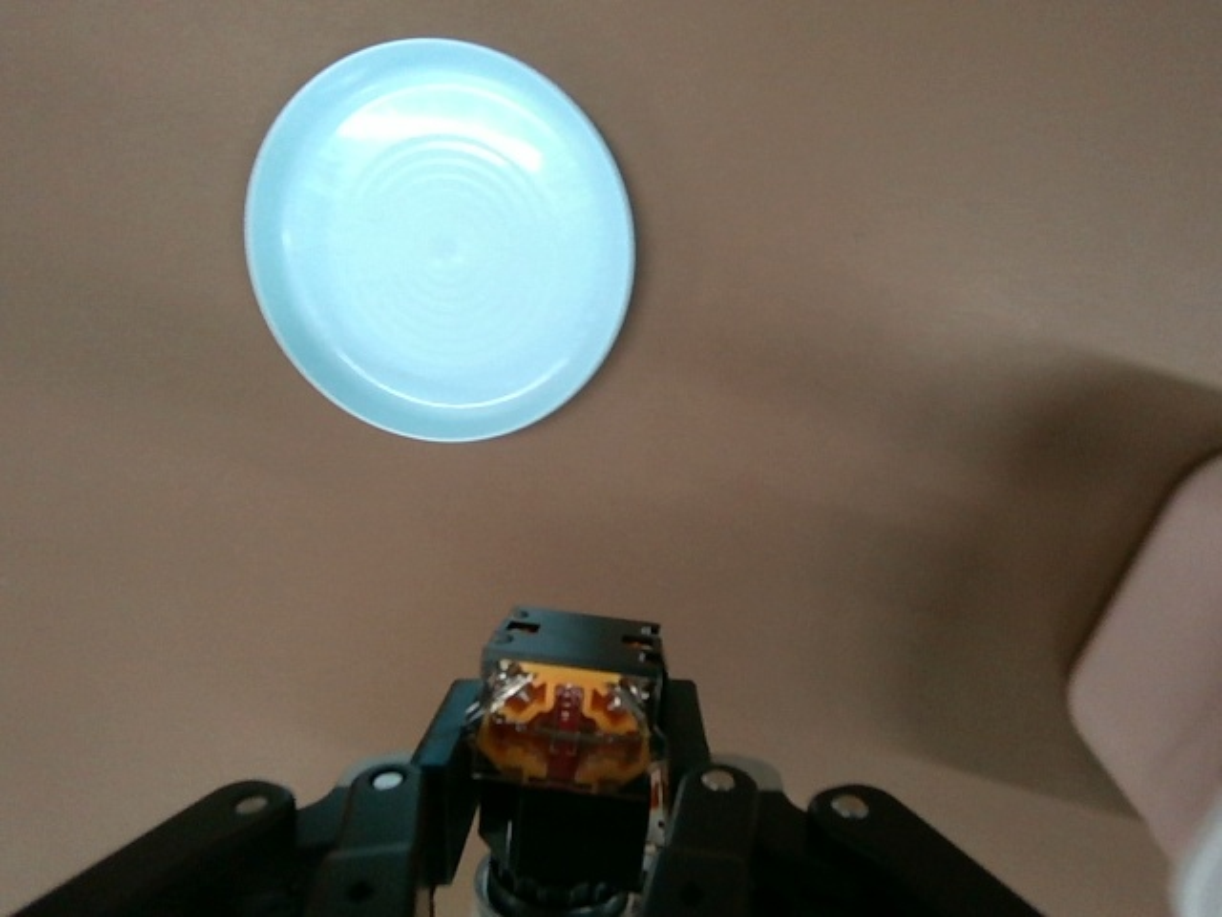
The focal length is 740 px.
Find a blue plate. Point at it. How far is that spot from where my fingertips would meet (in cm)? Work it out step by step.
Where the fingertips would meet: at (570, 746), depth ≈ 16.4 cm
Blue plate: at (440, 218), depth ≈ 35.4 cm
Ahead = object depth − fingertip depth = 35.4 − 16.4 = 19.0 cm
Right of the fingertips ≈ -7.5 cm
Down from the fingertips ≈ -18.1 cm
Total distance = √(ahead² + right² + down²) = √(19.0² + (-7.5)² + (-18.1)²) = 27.3 cm
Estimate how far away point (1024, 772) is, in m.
0.451
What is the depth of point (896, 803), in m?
0.111
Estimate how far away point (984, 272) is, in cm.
36.4
